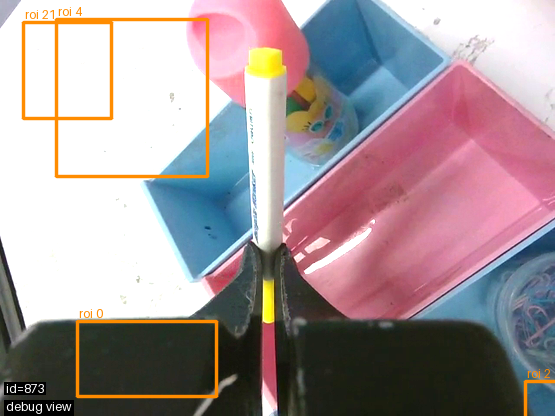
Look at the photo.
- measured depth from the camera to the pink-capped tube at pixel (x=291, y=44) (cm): 12.9
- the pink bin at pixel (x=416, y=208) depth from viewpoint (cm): 21.1
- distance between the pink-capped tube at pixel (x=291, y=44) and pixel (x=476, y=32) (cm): 15.4
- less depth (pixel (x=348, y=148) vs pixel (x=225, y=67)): pixel (x=225, y=67)
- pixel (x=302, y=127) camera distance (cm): 17.6
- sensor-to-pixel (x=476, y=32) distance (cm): 21.1
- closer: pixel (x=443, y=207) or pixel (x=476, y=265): pixel (x=476, y=265)
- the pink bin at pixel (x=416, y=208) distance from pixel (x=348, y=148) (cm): 8.0
